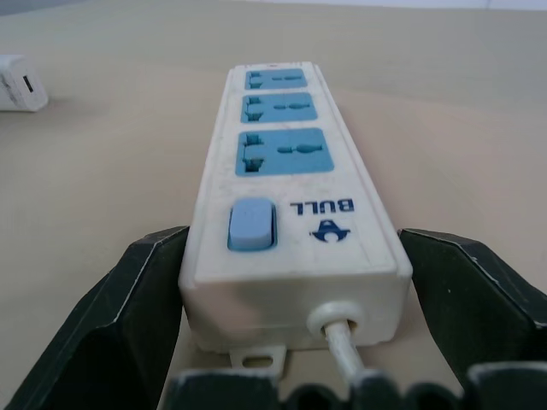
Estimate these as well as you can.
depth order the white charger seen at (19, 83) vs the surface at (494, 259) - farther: white charger seen at (19, 83)
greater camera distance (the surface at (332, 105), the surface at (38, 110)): surface at (38, 110)
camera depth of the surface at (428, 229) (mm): 133
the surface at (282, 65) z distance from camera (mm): 195
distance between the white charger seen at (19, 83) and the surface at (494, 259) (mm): 274
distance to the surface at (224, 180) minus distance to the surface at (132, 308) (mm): 46
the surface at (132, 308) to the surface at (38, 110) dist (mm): 240
